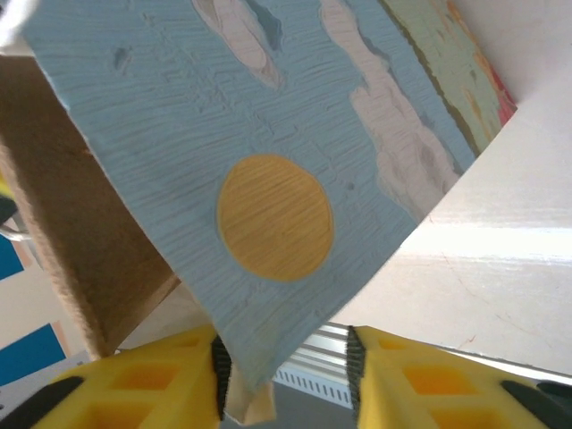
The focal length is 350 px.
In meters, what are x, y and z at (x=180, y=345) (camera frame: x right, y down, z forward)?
(-0.023, 0.029, 0.077)

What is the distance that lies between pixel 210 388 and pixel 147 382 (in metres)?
0.013

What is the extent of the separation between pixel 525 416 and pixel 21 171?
100 millimetres

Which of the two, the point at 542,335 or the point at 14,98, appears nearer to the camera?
the point at 14,98

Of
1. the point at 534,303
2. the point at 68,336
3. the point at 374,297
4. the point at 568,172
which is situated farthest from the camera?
the point at 68,336

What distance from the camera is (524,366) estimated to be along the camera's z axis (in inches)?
12.22

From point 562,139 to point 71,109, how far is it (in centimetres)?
28.9

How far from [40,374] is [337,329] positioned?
0.349 metres

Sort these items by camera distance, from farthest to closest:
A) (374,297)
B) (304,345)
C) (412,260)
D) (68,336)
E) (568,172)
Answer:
(68,336), (304,345), (374,297), (412,260), (568,172)

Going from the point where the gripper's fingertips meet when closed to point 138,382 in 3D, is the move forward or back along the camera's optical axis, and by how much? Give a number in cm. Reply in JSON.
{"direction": "back", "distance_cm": 2.3}

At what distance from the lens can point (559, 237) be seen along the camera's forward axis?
0.259 meters

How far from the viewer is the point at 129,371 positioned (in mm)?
69

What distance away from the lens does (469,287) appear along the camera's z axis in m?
0.312

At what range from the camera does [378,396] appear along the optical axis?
0.068 meters

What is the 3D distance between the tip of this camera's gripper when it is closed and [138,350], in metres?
0.038

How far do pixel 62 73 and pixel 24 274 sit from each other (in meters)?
0.796

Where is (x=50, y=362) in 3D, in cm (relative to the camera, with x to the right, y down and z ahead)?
(-49.0, 31.0, 72.9)

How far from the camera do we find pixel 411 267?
33.9 cm

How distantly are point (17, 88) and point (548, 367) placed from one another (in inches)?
15.48

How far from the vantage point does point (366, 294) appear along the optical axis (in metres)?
0.382

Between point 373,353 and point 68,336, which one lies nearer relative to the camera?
point 373,353

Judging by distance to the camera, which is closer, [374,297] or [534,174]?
[534,174]

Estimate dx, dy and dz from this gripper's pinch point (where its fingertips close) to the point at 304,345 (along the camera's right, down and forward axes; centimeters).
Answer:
(2.6, 14.4, 38.1)

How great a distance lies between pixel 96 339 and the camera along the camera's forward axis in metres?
0.077

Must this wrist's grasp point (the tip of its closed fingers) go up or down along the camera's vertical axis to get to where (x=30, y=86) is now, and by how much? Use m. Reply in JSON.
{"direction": "up", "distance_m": 0.060}

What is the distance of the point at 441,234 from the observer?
0.310m

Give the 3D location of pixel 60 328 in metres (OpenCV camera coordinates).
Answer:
(-0.479, 0.243, 0.743)
